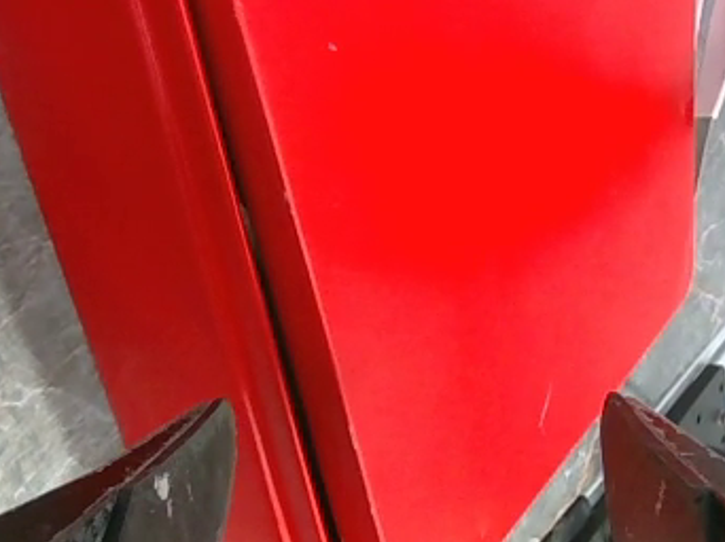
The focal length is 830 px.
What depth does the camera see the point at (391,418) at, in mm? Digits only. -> 167
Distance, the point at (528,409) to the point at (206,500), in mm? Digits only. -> 105
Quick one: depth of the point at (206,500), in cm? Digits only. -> 13.0
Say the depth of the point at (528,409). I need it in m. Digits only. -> 0.211
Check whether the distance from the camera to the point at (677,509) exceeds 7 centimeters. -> yes
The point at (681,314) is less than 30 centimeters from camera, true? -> no
